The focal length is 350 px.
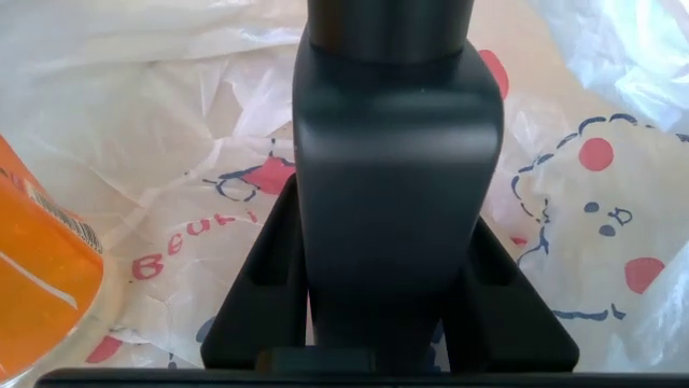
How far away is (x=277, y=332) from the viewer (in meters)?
0.07

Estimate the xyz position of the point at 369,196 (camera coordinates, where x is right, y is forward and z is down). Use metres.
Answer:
(0.004, 0.060, 0.001)

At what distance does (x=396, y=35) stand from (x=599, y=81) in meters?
0.08

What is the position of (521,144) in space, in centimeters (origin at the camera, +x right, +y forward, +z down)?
(6.5, 12.7, -1.7)

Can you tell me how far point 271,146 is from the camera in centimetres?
21.3

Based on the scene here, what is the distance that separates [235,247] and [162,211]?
43 mm

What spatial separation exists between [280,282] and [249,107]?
0.533 ft

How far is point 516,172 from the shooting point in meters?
0.13

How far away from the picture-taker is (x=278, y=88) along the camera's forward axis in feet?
0.72

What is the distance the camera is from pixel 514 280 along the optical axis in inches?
3.25

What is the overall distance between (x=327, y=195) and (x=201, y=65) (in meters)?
0.20

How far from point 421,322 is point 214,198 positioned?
128 mm

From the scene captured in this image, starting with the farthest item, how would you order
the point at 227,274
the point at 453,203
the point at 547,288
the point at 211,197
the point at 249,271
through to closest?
the point at 211,197 > the point at 227,274 > the point at 547,288 > the point at 249,271 > the point at 453,203

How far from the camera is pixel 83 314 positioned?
0.12 metres

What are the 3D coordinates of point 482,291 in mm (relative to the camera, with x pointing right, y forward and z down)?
(31, 79, 22)

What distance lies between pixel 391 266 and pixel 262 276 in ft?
0.11

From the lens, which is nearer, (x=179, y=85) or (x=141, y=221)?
(x=141, y=221)

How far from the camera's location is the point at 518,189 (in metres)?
0.13

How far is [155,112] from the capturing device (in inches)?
7.93

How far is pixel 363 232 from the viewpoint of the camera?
0.218 ft

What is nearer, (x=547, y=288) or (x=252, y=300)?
(x=252, y=300)

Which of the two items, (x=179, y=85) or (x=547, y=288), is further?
(x=179, y=85)

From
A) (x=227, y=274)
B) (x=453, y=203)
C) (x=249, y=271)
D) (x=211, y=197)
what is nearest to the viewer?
(x=453, y=203)
